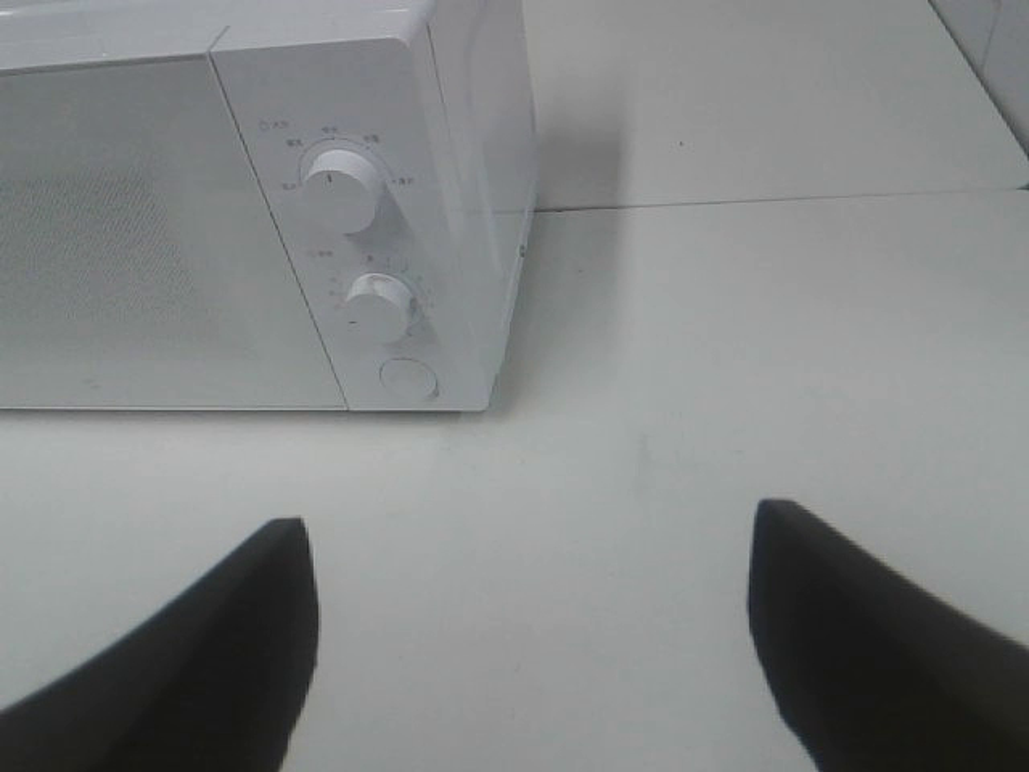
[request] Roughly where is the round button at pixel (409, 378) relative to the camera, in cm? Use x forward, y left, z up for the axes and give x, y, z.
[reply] (48.8, 6.4, -1.4)
